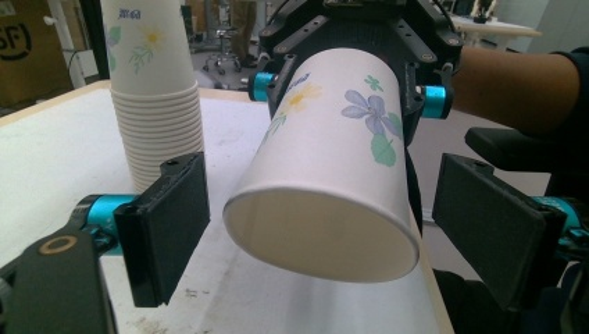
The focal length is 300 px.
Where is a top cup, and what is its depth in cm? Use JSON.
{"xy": [150, 63], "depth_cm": 22.9}
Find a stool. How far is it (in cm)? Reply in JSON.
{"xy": [221, 59], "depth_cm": 298.5}
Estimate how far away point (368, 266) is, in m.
0.101
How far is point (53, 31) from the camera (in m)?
2.082
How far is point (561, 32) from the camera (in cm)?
298.9
